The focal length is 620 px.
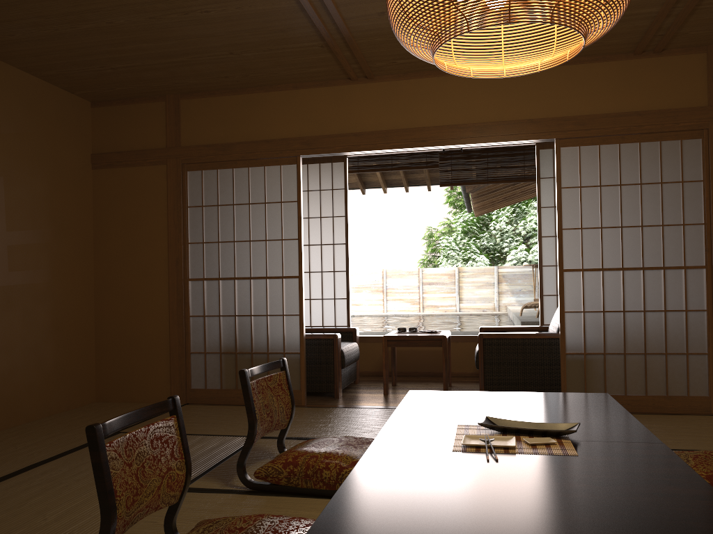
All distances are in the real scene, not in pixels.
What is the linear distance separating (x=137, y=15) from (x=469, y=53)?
83.8 inches

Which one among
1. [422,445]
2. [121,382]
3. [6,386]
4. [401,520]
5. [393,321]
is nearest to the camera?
[401,520]

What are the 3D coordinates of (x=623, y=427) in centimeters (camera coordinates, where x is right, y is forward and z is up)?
(101, 234, -56)

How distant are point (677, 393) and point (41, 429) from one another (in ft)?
21.9

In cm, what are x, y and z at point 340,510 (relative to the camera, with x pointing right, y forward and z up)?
(-4, 153, -58)

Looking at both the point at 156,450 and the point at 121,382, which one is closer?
the point at 156,450

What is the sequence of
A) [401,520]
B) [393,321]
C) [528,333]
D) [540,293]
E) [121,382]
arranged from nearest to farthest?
1. [401,520]
2. [528,333]
3. [121,382]
4. [540,293]
5. [393,321]

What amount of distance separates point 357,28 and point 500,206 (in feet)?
24.4

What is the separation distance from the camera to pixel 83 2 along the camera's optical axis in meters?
3.37

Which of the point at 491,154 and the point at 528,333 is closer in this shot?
the point at 528,333

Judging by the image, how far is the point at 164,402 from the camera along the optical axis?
2092 millimetres

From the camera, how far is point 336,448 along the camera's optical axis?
9.41 feet

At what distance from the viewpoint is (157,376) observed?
501 cm

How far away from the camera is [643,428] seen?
2.32 m

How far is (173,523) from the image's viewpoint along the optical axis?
215cm

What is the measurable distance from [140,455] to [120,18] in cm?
274

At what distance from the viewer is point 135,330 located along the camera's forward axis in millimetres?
5052

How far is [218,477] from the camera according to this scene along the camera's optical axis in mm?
2994

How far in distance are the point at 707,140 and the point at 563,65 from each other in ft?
3.61

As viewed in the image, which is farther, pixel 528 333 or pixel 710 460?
pixel 528 333

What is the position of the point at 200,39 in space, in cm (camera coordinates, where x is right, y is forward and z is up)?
(-98, 390, 152)

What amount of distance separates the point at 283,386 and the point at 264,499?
65 cm

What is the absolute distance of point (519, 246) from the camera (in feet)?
52.0
